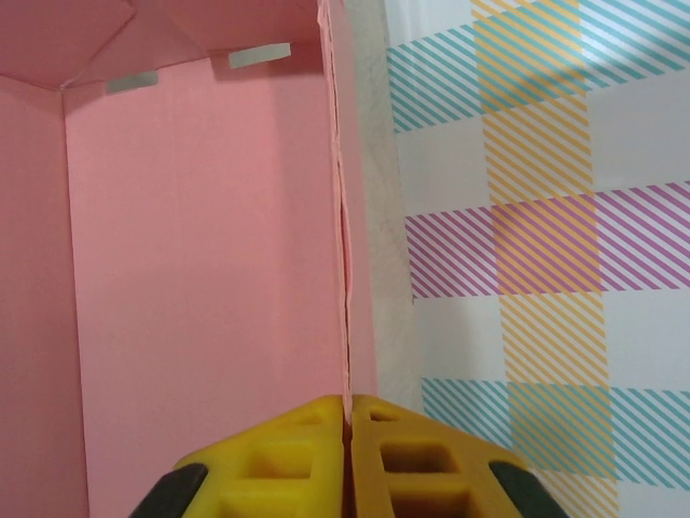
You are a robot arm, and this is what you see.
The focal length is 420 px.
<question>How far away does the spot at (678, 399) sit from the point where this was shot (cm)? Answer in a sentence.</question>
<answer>The depth of the spot at (678, 399) is 34.9cm.</answer>
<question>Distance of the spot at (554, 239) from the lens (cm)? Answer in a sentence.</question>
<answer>The distance from the camera to the spot at (554, 239) is 38.0cm.</answer>
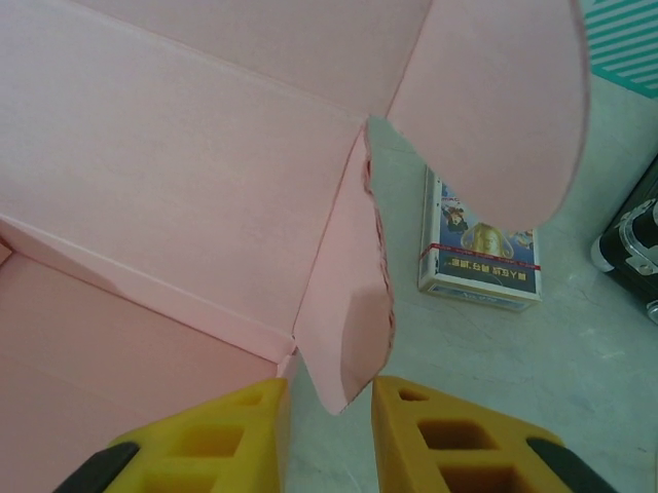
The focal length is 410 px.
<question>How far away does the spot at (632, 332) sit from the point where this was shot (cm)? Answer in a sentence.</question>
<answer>The depth of the spot at (632, 332) is 22.3cm.</answer>
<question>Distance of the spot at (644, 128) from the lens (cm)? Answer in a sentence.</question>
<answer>The distance from the camera to the spot at (644, 128) is 29.5cm.</answer>
